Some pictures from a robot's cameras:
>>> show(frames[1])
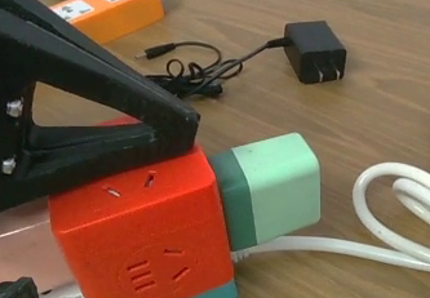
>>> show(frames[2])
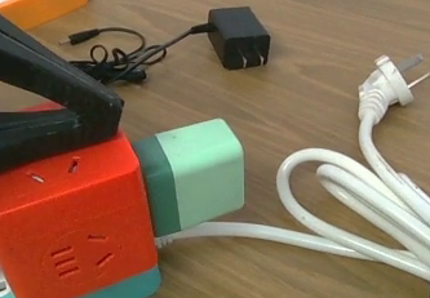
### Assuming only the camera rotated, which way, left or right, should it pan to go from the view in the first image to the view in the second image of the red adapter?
right

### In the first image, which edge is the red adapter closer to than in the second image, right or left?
right

